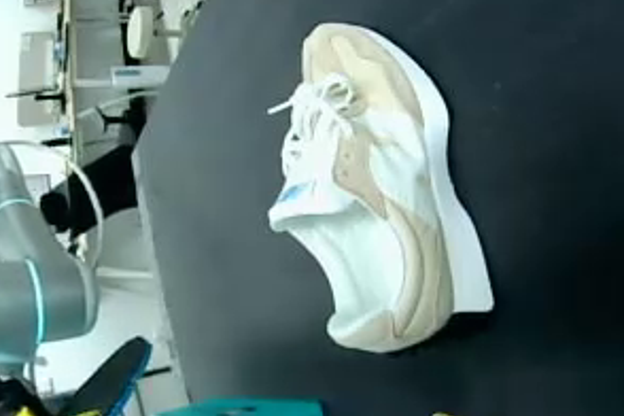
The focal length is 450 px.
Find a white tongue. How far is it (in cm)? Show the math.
Pixel: (310, 198)
Edge pixels: (270, 208), (342, 189)
Apparent span = √((342 − 270)² + (208 − 189)²) = 74 px
True span ≈ 5.0 cm
Depth = focal length × true span / apparent span = 450 × 5.0 / 74 = 30.4 cm
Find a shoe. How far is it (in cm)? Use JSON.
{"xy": [368, 200], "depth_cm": 28.2}
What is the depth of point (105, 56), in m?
3.816
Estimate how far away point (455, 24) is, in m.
0.299
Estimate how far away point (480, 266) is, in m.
0.305
